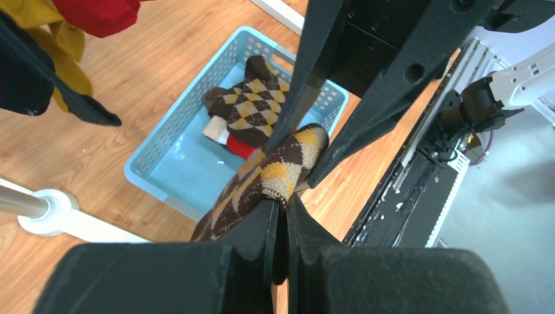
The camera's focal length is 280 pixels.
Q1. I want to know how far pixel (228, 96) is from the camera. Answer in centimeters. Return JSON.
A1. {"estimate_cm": 45.4}

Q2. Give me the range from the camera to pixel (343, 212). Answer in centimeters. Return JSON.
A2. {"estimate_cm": 49.1}

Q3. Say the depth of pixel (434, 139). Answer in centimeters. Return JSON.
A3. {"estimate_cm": 58.4}

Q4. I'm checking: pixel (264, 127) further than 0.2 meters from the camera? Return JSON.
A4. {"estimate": true}

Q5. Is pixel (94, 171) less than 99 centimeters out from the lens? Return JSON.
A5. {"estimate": true}

